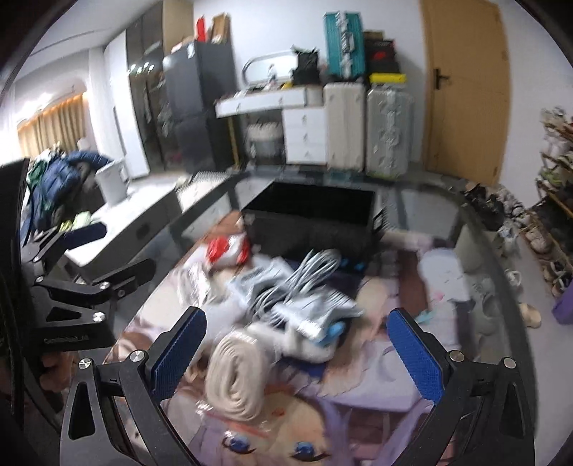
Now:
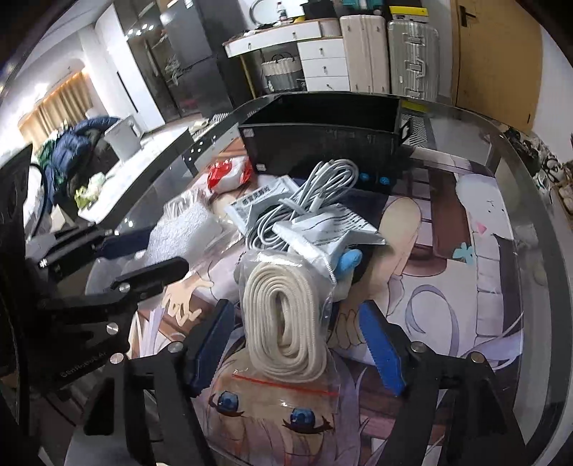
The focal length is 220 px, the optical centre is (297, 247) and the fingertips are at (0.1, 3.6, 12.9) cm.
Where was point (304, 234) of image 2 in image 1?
[299, 312]
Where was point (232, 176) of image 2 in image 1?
[231, 254]
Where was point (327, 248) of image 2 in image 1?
[318, 322]
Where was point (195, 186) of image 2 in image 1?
[196, 259]
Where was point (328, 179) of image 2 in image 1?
[317, 268]
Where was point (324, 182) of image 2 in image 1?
[314, 270]
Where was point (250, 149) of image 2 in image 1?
[248, 232]
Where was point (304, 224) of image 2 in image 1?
[299, 304]
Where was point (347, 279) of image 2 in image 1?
[333, 344]
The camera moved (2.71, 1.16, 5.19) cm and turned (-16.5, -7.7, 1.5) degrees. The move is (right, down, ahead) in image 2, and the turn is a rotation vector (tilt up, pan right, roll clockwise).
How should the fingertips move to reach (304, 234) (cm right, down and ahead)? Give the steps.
In image 1: (299, 312)
Lens distortion: small
Corrected for the turn = (299, 312) rotated by (16.5, 7.7, -1.5) degrees = (329, 247)
Parallax in x = 329 - 304 = 25 px
Pixels from centre = 329 - 297 = 32 px
Depth = (focal length * move right - pixels from centre * move ahead) / parallax = (220 * 2.71 - 32 * 5.19) / 25 = (596.2 - 166.08) / 25 = 430.12 / 25 = 17.2 cm
Right of the camera = (x - centre x) * depth / focal length = (304 - 297) * 17.2 / 220 = 0.5 cm
Down from the camera = (y - centre y) * depth / focal length = (234 - 247) * 17.2 / 220 = -1.0 cm
From the fingertips = (right, down, depth) - fingertips = (0.5, -1.0, 17.2) - (0.1, 3.6, 12.9) = (0.4, -4.6, 4.3) cm
Between the fingers? no
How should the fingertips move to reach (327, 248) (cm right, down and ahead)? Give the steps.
In image 1: (318, 322)
Lens distortion: small
Corrected for the turn = (318, 322) rotated by (16.5, 7.7, -1.5) degrees = (348, 256)
Parallax in x = 348 - 327 = 21 px
Pixels from centre = 348 - 297 = 51 px
Depth = (focal length * move right - pixels from centre * move ahead) / parallax = (220 * 2.71 - 51 * 5.19) / 21 = (596.2 - 264.69) / 21 = 331.51 / 21 = 15.8 cm
Right of the camera = (x - centre x) * depth / focal length = (327 - 297) * 15.8 / 220 = 2.2 cm
Down from the camera = (y - centre y) * depth / focal length = (248 - 247) * 15.8 / 220 = 0.1 cm
From the fingertips = (right, down, depth) - fingertips = (2.2, 0.1, 15.8) - (0.1, 3.6, 12.9) = (2.1, -3.5, 2.9) cm
Between the fingers? no
